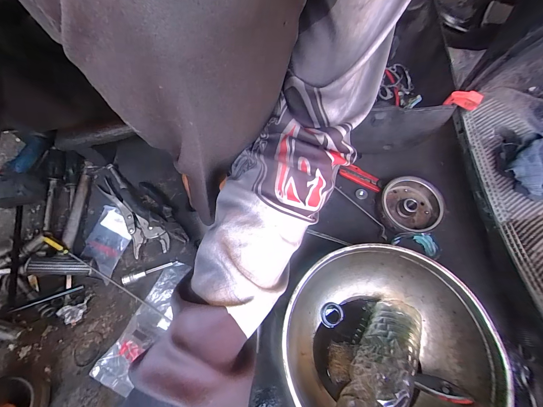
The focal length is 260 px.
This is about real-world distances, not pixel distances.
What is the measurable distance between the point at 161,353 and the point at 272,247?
9.4 centimetres

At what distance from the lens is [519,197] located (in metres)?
0.365

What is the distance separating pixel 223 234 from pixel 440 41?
661mm

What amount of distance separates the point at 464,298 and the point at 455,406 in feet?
0.451

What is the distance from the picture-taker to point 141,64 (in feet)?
0.399

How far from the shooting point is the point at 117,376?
0.377 meters

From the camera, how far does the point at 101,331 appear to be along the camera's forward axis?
0.430 meters

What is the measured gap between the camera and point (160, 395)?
0.126 meters

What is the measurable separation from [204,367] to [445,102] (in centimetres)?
52.6

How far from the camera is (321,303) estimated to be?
407 millimetres

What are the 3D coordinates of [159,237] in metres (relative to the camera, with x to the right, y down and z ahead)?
(-0.212, 0.065, 0.488)

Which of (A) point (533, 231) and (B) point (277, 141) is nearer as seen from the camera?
(B) point (277, 141)

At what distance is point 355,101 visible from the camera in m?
0.232

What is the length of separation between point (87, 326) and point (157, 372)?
419 millimetres

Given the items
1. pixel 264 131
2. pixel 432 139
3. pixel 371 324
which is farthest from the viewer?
pixel 432 139

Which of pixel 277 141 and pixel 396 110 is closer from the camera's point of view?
pixel 277 141

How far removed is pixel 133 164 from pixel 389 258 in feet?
1.783

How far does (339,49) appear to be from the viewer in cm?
18.1

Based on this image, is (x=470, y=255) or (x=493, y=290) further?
(x=470, y=255)

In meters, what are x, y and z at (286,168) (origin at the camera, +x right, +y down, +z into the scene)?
(0.012, -0.028, 0.205)

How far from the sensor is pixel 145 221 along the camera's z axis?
0.501 meters

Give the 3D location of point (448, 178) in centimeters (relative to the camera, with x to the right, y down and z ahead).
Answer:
(34.2, -4.8, 49.8)

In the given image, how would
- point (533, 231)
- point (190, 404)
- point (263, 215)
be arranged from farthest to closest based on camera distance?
1. point (533, 231)
2. point (263, 215)
3. point (190, 404)
